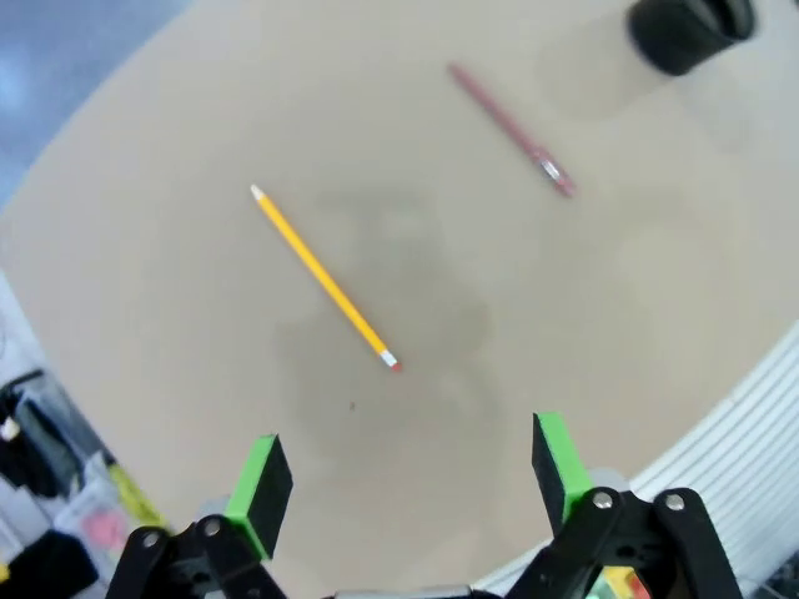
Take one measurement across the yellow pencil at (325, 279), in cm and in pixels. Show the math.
True size ~ 18.9 cm
Edges: (251, 186), (397, 370)
Size in pixels = sqrt((397 - 251)**2 + (370 - 186)**2) = 235 px
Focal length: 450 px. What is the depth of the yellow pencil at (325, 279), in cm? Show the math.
Distance from the camera = focal length * true size / size in pixels = 450 * 18.9 / 235 = 36.2 cm
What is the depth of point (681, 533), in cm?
7.7
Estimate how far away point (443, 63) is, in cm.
32.8
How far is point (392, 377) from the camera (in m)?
0.36
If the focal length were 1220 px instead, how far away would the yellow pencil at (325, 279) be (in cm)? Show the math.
Distance from the camera = focal length * true size / size in pixels = 1220 * 18.9 / 235 = 98.1 cm
